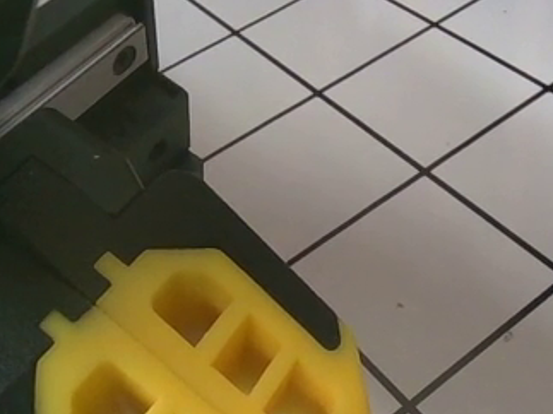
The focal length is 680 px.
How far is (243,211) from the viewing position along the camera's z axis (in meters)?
0.377

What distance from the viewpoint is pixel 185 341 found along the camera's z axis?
0.104m

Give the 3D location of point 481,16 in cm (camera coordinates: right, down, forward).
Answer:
(14.0, -12.9, 45.9)

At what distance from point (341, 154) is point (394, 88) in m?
0.065

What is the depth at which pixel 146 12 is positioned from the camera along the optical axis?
0.133 meters

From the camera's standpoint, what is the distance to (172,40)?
1.668 feet

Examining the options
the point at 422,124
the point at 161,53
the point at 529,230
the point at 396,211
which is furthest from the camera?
the point at 161,53

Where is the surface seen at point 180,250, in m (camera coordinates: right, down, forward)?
(-0.015, 0.007, 0.109)

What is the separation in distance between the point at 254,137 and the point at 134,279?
0.317 m

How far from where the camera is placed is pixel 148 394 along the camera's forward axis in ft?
0.328

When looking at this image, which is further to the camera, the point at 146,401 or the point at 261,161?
the point at 261,161

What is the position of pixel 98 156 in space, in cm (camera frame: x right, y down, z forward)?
(-2.8, -0.8, 11.0)

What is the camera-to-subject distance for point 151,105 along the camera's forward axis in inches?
5.75

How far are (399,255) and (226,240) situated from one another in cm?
23.4

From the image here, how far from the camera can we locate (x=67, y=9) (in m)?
0.125

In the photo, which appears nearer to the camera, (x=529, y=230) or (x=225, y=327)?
(x=225, y=327)

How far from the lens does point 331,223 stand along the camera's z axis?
35.8 cm

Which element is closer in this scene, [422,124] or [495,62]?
[422,124]

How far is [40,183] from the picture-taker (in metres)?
0.106

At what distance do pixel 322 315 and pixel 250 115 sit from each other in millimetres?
328

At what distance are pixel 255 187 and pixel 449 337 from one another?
0.145 m

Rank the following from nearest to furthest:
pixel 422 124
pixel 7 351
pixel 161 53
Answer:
pixel 7 351 → pixel 422 124 → pixel 161 53
